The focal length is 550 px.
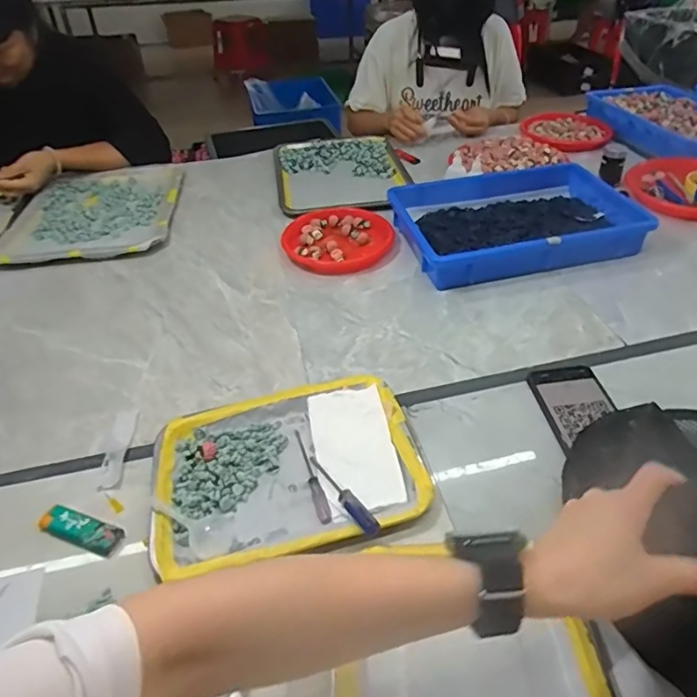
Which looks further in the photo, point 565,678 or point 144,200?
point 144,200

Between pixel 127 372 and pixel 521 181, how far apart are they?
2.508 feet

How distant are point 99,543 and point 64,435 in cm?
15.5

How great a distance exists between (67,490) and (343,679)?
342mm

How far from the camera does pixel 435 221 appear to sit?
95.2cm

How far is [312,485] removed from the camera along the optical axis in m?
0.564

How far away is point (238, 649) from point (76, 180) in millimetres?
1140

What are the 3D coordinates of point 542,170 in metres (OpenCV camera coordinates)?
(0.382, -0.349, 1.019)

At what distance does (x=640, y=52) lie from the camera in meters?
1.849

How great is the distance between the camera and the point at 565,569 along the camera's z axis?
32.6cm

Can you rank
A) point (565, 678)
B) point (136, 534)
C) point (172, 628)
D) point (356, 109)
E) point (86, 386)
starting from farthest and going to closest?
1. point (356, 109)
2. point (86, 386)
3. point (136, 534)
4. point (565, 678)
5. point (172, 628)

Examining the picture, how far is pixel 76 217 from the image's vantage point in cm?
105.8

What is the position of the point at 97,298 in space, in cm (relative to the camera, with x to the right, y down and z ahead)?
(-37.9, -8.0, 84.0)

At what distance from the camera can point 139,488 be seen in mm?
580

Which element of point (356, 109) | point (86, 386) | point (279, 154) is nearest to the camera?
point (86, 386)

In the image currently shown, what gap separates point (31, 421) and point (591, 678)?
0.602 metres

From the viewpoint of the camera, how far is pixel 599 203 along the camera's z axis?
3.069 feet

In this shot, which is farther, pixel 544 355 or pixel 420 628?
pixel 544 355

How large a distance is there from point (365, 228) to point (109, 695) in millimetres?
790

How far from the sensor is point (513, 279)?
0.816m

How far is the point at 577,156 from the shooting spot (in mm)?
1194

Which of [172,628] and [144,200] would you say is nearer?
[172,628]

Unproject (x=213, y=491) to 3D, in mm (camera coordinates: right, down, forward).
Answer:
(-131, 137, 563)
